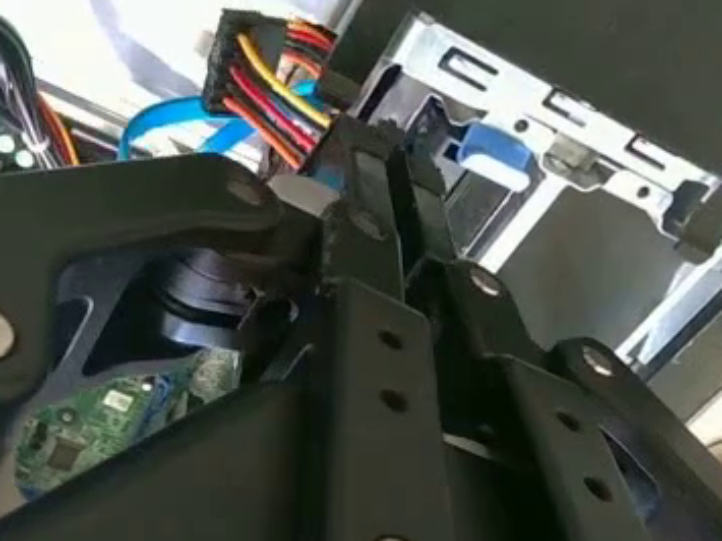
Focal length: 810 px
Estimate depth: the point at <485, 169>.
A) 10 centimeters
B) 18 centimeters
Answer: B
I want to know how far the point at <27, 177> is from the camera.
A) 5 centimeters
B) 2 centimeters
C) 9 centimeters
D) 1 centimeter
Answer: C
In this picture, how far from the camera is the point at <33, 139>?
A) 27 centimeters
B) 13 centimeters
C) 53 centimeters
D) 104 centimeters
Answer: A
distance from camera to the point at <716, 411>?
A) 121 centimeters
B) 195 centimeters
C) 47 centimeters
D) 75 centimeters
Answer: C
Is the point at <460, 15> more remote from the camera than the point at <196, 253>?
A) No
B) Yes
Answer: B
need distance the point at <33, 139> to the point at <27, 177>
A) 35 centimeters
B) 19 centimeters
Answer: B
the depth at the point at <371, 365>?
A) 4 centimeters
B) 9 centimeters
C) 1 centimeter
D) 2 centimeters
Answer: B
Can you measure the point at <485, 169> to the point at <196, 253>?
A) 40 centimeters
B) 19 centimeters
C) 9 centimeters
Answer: C
